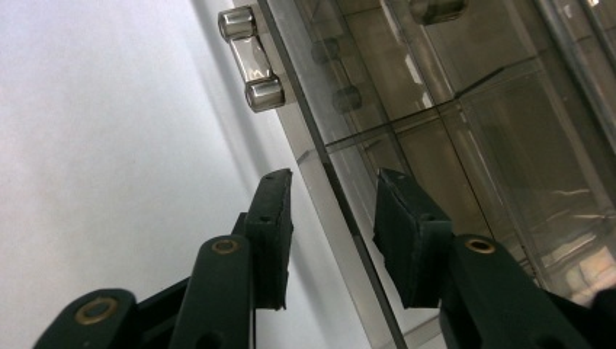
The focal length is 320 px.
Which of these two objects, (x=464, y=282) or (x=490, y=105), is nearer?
(x=464, y=282)

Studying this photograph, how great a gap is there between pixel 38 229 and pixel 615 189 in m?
0.185

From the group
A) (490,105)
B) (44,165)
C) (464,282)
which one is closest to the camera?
(464,282)

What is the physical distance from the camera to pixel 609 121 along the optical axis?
0.062 meters

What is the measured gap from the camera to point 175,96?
14.8 centimetres

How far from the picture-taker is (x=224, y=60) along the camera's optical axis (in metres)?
0.156

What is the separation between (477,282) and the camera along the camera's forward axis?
0.058 m

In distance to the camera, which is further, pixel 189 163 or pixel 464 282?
pixel 189 163

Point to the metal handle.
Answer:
(250,60)

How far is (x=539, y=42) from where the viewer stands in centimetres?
6.8

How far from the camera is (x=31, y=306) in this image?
0.404 feet

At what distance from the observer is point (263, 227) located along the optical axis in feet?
0.237

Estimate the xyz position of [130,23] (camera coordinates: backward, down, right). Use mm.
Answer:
(-149, -72, -85)

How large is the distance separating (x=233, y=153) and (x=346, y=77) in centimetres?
6.4

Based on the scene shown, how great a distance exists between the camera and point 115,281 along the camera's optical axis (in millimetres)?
131

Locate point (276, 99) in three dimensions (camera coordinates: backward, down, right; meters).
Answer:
(-0.101, -0.024, -0.010)

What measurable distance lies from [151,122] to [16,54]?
0.063 meters

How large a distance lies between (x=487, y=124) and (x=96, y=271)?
0.154 m
